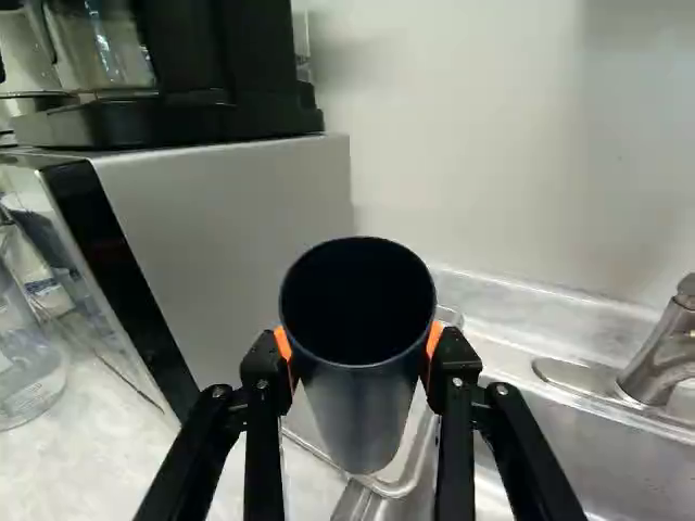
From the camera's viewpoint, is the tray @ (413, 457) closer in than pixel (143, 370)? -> No.
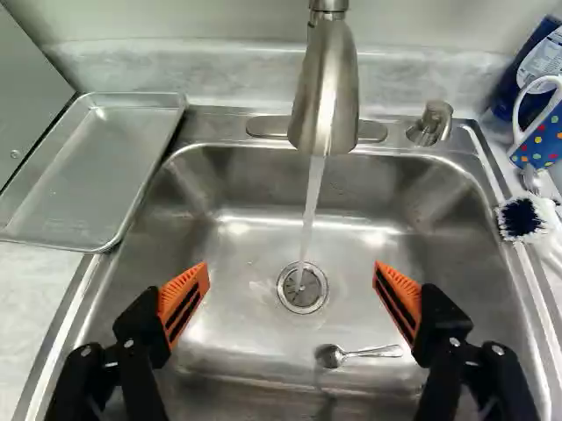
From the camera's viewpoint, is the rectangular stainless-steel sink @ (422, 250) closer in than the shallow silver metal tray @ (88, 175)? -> No.
